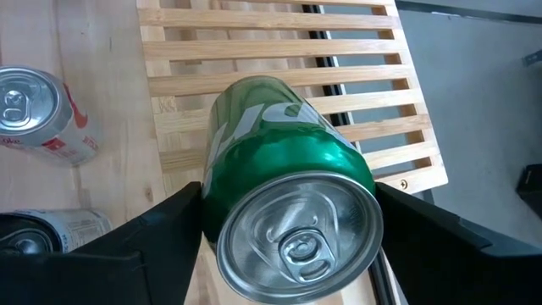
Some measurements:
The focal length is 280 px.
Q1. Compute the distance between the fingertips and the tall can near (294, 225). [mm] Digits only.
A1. 23

